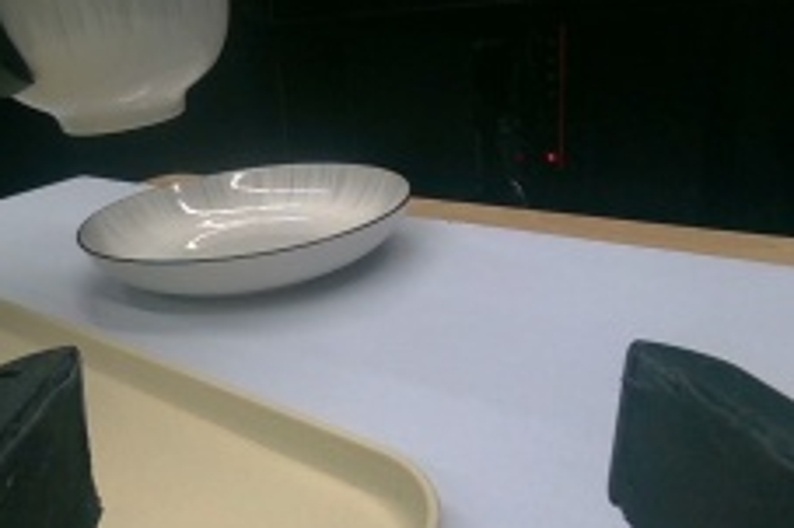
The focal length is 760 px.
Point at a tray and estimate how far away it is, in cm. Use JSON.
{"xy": [316, 501], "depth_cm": 21.5}
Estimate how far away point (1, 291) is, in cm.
42.3
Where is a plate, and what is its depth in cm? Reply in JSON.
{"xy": [246, 229], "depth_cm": 46.6}
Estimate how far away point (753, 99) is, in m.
1.305
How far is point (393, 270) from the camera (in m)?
0.381
